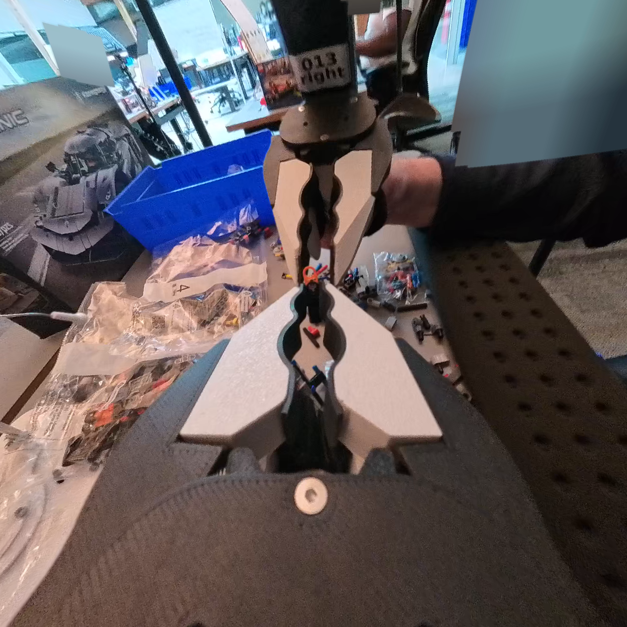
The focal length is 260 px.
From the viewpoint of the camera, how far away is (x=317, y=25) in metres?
0.158

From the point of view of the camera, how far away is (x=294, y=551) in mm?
43

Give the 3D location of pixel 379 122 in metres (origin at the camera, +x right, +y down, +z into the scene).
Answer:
(0.048, -0.138, 0.189)

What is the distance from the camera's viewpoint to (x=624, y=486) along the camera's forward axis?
0.151 metres

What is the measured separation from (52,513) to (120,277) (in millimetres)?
374

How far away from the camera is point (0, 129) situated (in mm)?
336

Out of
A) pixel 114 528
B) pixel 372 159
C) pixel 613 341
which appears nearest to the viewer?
pixel 114 528

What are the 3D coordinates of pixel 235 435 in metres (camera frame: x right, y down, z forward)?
(-0.019, 0.029, 0.063)

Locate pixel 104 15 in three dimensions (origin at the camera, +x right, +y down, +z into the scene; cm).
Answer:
(-331.2, -472.6, 417.2)

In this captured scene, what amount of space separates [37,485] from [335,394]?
0.331 m

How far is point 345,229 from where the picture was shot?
6.25 inches

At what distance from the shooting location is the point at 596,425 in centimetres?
17.2

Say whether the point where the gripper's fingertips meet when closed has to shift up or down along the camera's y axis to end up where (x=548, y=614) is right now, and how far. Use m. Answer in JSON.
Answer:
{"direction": "down", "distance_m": 0.058}

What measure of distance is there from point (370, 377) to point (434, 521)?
0.037m

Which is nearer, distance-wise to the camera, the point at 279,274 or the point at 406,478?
the point at 406,478

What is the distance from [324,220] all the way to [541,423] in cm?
21.6

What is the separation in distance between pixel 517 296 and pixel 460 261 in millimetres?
66

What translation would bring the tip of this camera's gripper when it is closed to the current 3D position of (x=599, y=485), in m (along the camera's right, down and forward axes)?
(0.166, 0.116, 0.001)

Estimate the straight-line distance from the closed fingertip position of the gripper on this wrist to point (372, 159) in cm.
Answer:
9.9

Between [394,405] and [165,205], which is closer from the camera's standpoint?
[394,405]

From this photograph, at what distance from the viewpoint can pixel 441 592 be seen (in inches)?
1.52

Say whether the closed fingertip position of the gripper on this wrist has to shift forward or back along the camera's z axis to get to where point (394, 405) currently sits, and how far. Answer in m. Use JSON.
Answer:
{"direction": "back", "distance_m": 0.081}

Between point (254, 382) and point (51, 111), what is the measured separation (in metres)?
0.588

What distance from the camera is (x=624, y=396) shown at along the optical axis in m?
0.180

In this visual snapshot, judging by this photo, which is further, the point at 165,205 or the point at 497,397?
the point at 165,205

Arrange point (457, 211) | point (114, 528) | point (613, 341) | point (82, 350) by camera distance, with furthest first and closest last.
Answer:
point (613, 341)
point (82, 350)
point (457, 211)
point (114, 528)

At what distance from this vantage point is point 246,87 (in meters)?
4.692
